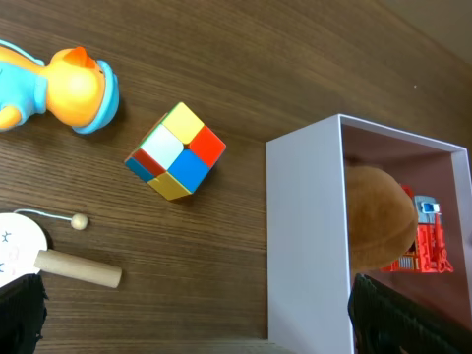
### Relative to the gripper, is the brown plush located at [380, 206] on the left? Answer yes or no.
no

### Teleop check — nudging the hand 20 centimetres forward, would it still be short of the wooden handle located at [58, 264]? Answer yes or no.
no

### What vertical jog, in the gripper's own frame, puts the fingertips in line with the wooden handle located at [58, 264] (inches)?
It's 3.0 inches down in the gripper's frame.

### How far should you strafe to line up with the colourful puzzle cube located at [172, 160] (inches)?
From here, 0.7 inches left.

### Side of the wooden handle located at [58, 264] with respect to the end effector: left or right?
The answer is left.

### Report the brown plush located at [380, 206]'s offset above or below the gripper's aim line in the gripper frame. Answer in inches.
Move 2.8 inches down.

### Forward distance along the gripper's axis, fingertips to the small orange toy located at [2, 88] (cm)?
About 11.9 centimetres.

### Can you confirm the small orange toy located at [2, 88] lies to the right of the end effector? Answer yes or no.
no

